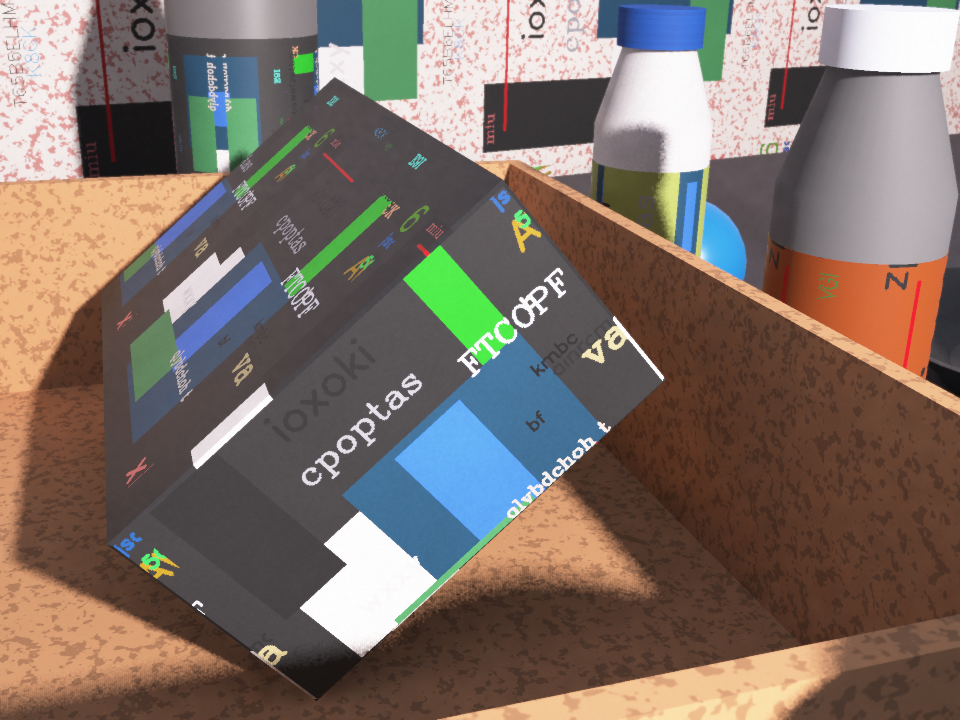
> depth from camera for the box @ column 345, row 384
204 mm.
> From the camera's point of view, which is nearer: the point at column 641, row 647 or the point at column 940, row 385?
The point at column 641, row 647.
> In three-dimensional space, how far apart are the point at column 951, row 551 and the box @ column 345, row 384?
116 mm.
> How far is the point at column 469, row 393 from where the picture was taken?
213 mm.
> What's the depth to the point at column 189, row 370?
238 mm.
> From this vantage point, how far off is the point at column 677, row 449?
299 mm.
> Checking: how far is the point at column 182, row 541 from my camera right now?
205 mm.
